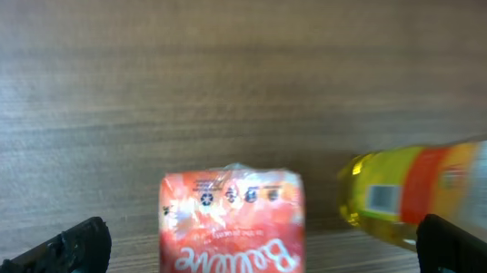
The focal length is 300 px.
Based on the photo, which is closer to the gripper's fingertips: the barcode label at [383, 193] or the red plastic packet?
the red plastic packet
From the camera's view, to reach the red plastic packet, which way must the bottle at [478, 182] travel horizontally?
left
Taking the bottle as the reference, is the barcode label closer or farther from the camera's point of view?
farther
